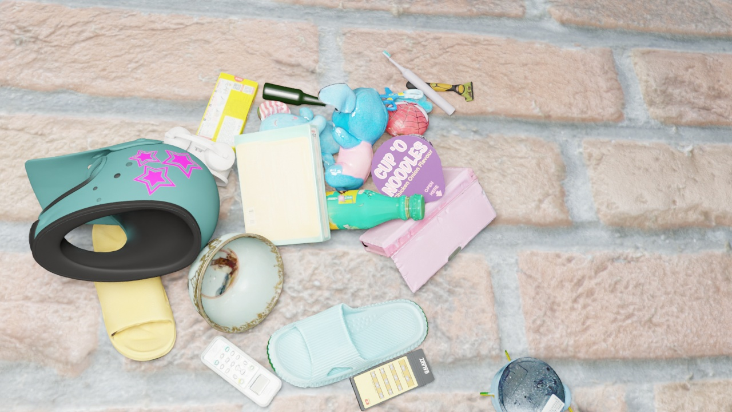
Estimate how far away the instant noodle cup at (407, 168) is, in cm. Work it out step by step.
Opposite edges: (370, 168), (442, 168)
Real size ≈ 12.9 cm
Size in pixels = 442 - 370 = 72 px
Focal length ≈ 520 px
Depth = focal length · real size / size in pixels = 520 · 12.9 / 72 = 93.2 cm
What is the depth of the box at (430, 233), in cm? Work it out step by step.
Opposite edges: (372, 252), (471, 169)
Real size ≈ 23.6 cm
Size in pixels = √((471 - 372)² + (252 - 169)²) = 129 px
Depth = focal length · real size / size in pixels = 520 · 23.6 / 129 = 95.1 cm
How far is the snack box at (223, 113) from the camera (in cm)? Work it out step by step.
Opposite edges: (239, 77), (215, 141)
Real size ≈ 12.9 cm
Size in pixels = √((239 - 215)² + (141 - 77)²) = 68 px
Depth = focal length · real size / size in pixels = 520 · 12.9 / 68 = 98.6 cm
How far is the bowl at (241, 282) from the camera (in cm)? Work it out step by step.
Opposite edges: (235, 233), (235, 332)
Real size ≈ 15.9 cm
Size in pixels = 332 - 233 = 99 px
Depth = focal length · real size / size in pixels = 520 · 15.9 / 99 = 83.5 cm
